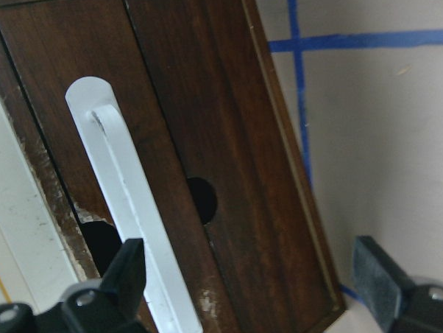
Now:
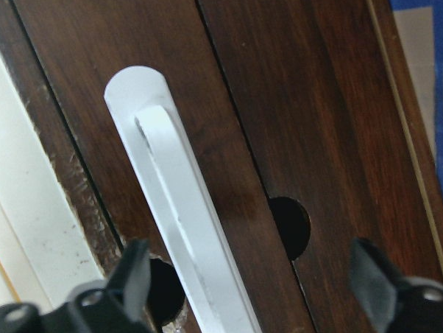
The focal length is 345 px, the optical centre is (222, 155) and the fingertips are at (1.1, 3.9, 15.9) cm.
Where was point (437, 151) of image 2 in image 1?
[303, 149]
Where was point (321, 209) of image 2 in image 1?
[224, 187]
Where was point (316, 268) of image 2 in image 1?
[222, 231]
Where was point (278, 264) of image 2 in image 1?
[194, 227]
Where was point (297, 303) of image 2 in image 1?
[209, 257]
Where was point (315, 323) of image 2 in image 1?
[222, 272]
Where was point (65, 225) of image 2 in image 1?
[28, 194]
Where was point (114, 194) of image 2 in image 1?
[70, 170]
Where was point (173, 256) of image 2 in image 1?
[117, 221]
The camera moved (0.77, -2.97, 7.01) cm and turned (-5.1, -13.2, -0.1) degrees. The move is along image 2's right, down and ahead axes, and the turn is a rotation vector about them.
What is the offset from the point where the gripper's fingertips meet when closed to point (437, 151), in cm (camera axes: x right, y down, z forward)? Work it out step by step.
Match in image 1: (303, 149)
Lens distortion: small
Corrected for the turn = (303, 149) rotated by (5.1, 13.2, 0.1) degrees = (394, 116)
Parallax in x = 394 - 437 = -43 px
Pixels from centre = 394 - 222 = 172 px
Depth = (focal length * move right - pixels from centre * move ahead) / parallax = (345 * 0.77 - 172 * 7.01) / (-43) = (265.65 - 1205.72) / (-43) = -940.07 / (-43) = 21.9 cm
Right of the camera = (x - centre x) * depth / focal length = (437 - 222) * 21.9 / 345 = 13.6 cm
Down from the camera = (y - centre y) * depth / focal length = (151 - 155) * 21.9 / 345 = -0.3 cm
From the fingertips = (right, down, depth) - fingertips = (13.6, -0.3, 21.9) - (1.1, 3.9, 15.9) = (12.5, -4.2, 6.0) cm
Would closing now pinch that exact spot? no
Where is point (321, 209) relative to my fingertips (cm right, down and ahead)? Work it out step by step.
Match in image 1: (224, 187)
Lens distortion: small
Corrected for the turn = (224, 187) rotated by (5.1, 13.2, 0.1) degrees = (305, 157)
Parallax in y = 157 - 209 = -52 px
Pixels from centre = 157 - 155 = 2 px
Depth = (focal length * move down - pixels from centre * move ahead) / parallax = (345 * (-2.97) - 2 * 7.01) / (-52) = (-1024.65 - 14.02) / (-52) = -1038.67 / (-52) = 20.0 cm
Right of the camera = (x - centre x) * depth / focal length = (321 - 222) * 20.0 / 345 = 5.7 cm
Down from the camera = (y - centre y) * depth / focal length = (209 - 155) * 20.0 / 345 = 3.1 cm
From the fingertips = (right, down, depth) - fingertips = (5.7, 3.1, 20.0) - (1.1, 3.9, 15.9) = (4.6, -0.8, 4.1) cm
Would closing now pinch that exact spot? no
